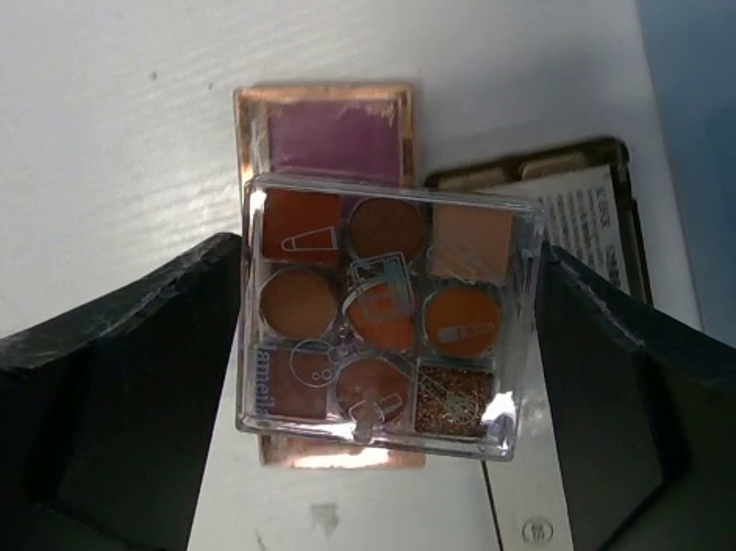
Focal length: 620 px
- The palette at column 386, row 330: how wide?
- About 6.3 cm.
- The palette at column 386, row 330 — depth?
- About 13.4 cm.
